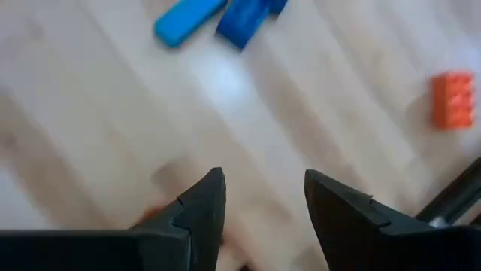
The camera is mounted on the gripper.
Operator: Slicing the image top to bottom at a point between the blue bar and the orange block located at 453,99, would the blue bar be in the left or right half?
Robot: left
Operator: If the blue bar were slid left in the camera's view with the gripper held still, would the two get closer?
Robot: no
